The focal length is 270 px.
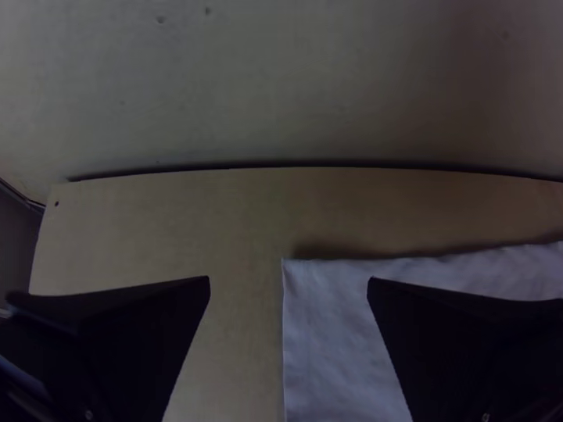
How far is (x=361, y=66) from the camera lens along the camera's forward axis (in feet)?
0.507

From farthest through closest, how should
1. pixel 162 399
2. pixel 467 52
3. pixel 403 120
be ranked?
1. pixel 403 120
2. pixel 467 52
3. pixel 162 399

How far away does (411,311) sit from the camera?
7.3 centimetres

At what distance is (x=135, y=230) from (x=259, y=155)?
0.431 feet

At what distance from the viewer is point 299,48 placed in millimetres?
145

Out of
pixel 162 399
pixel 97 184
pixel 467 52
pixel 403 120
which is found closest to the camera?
pixel 162 399

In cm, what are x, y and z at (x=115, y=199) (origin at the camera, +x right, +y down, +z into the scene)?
(-16.3, -1.2, 22.9)

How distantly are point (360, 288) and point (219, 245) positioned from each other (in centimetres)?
11.1

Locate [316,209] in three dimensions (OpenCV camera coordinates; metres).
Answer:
(0.027, -0.001, 0.212)

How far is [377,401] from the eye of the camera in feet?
0.491

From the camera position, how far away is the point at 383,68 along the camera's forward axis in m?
0.153

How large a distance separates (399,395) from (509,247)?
172 millimetres

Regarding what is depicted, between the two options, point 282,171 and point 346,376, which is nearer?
point 346,376

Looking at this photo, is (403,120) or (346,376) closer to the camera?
(346,376)

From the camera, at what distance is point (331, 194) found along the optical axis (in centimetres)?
21.6

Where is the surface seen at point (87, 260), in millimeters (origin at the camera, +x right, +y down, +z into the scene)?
(-185, 47, 207)

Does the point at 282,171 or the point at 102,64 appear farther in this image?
the point at 282,171

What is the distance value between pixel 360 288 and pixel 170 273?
146 mm

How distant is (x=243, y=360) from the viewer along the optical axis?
0.558 feet

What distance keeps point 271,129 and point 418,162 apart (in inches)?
5.76

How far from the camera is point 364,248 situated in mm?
198

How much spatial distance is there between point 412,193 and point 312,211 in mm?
90

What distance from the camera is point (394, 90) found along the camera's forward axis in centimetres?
16.9
